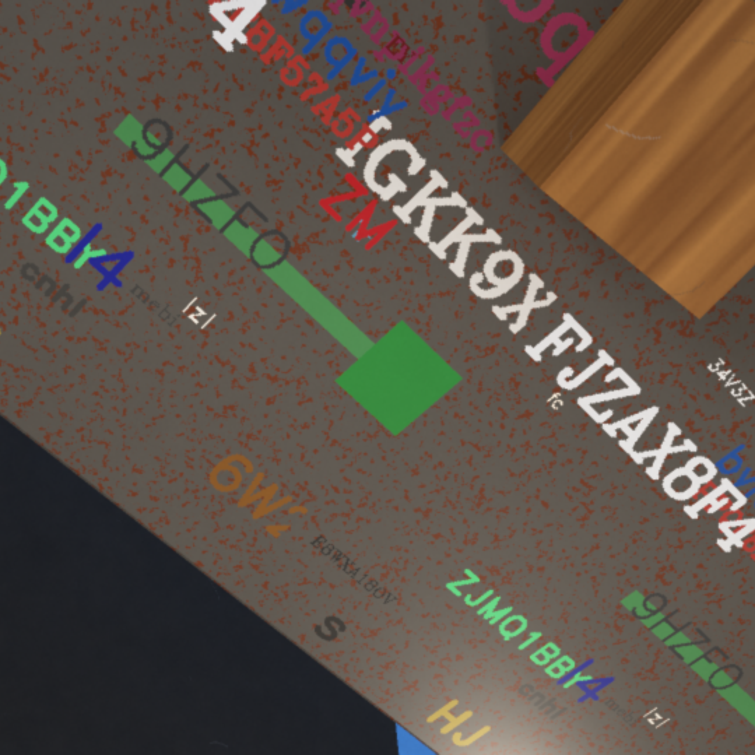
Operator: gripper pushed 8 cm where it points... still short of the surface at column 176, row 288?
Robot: yes
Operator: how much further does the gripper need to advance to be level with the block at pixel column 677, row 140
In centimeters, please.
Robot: 8.4
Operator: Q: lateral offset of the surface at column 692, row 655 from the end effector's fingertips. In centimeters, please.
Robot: 9.8 right
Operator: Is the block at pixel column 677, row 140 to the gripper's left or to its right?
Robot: right
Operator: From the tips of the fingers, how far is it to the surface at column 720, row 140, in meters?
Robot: 0.110
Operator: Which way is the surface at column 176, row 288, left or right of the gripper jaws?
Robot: left
